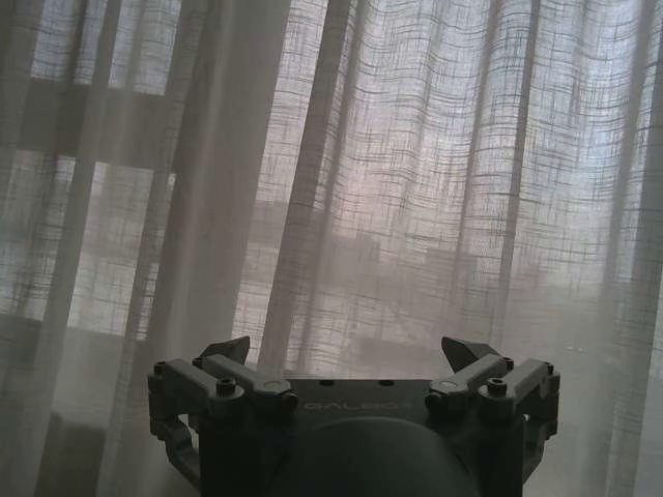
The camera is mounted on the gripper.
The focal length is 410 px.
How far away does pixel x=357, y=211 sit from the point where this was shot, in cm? 53.4 cm from the camera.
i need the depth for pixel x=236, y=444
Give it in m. Pixel x=236, y=444 sits about 0.106 m away.
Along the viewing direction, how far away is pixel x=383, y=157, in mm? That's 535 mm.
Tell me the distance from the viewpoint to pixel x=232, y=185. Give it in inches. Close to 21.0 in.
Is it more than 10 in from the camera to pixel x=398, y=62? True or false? True
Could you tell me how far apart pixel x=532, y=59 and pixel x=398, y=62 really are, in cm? roughly 16.3 cm
